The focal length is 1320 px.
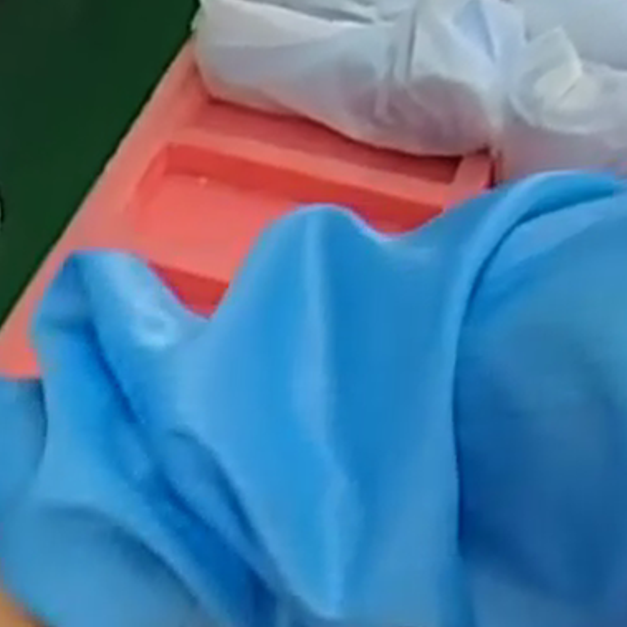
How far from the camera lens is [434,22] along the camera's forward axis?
635 mm

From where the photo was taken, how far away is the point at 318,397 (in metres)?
0.368

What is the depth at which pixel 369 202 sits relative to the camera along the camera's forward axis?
2.101 feet

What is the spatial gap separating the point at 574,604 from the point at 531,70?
0.301 meters

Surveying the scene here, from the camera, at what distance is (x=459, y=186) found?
2.149 ft

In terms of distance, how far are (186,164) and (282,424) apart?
326mm

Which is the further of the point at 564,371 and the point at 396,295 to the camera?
the point at 396,295

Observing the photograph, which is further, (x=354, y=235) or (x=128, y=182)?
(x=128, y=182)

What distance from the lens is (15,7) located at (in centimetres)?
115.4

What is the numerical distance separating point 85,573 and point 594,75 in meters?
0.383

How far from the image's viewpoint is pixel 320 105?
0.676 metres

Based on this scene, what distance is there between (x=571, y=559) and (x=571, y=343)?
0.258ft

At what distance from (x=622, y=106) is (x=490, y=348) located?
0.296 m

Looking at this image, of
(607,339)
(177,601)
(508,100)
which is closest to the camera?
(607,339)

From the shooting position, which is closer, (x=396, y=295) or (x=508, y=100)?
(x=396, y=295)

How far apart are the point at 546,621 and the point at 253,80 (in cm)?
35.0

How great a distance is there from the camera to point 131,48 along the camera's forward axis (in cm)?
121.4

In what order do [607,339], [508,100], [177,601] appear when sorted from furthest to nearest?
[508,100] → [177,601] → [607,339]

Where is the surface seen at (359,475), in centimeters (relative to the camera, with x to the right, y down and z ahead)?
(1.3, 4.5, 36.1)

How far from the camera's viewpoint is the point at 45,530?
36.1 cm

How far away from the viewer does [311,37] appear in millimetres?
662

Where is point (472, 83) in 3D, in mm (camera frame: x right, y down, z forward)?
(73, -106, 626)

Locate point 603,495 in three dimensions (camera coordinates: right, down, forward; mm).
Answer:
(76, 48, 348)
